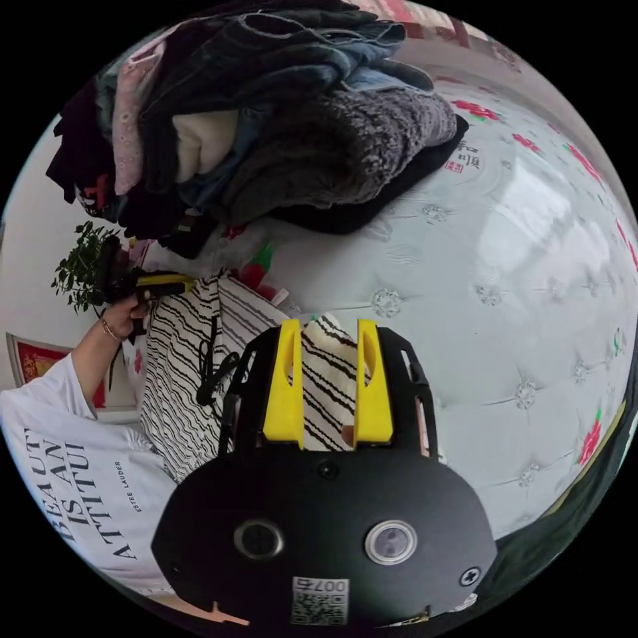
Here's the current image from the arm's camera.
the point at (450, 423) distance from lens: 142 mm.
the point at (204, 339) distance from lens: 282 mm.
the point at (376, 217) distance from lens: 208 mm.
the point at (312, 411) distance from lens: 198 mm.
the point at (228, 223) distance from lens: 286 mm.
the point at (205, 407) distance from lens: 251 mm.
